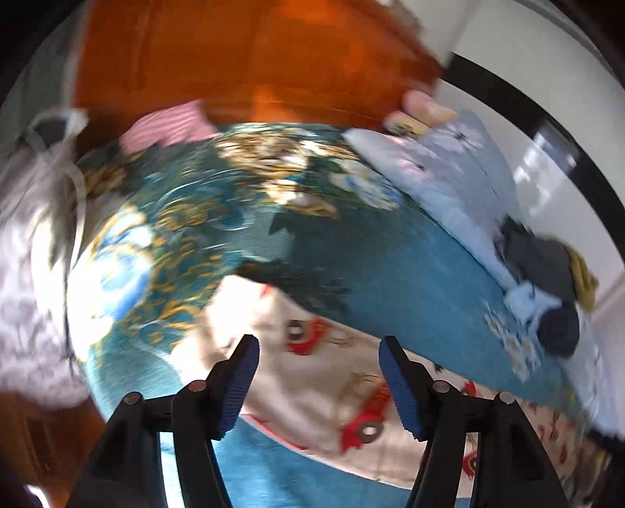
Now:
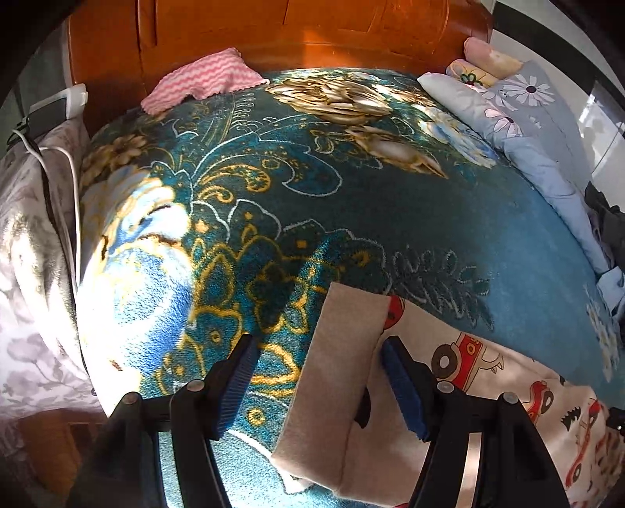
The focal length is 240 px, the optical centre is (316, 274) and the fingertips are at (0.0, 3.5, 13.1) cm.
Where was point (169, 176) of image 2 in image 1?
[140, 207]
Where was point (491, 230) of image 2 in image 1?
[371, 256]
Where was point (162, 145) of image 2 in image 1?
[135, 182]
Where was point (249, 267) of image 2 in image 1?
[183, 267]
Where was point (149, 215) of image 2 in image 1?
[126, 230]
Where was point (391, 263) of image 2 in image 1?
[272, 272]
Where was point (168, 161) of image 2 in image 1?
[139, 196]
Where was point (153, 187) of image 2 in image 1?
[128, 212]
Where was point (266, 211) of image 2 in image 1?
[197, 237]
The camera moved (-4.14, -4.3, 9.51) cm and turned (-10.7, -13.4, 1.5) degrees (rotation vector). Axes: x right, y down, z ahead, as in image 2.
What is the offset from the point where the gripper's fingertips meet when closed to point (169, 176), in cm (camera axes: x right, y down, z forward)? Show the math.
Match in image 1: (140, 207)
Lens distortion: too large to triangulate
Depth ≈ 16.7 cm
Right of the camera ≈ -12.7 cm
Down from the camera ≈ -8.5 cm
Offset = (right, down, depth) - fingertips = (-12.7, -8.5, 16.7) - (0.0, 3.5, 13.1) = (-12.7, -12.0, 3.6) cm
Would the fingertips close on that exact spot? no
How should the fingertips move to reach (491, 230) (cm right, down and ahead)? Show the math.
Match in image 1: (371, 256)
Lens distortion: too large to triangulate
Depth ≈ 20.4 cm
Right of the camera ≈ 18.8 cm
Down from the camera ≈ -4.8 cm
Offset = (right, down, depth) - fingertips = (18.8, -4.8, 20.4) - (0.0, 3.5, 13.1) = (18.8, -8.3, 7.3) cm
Would the fingertips close on that exact spot? no
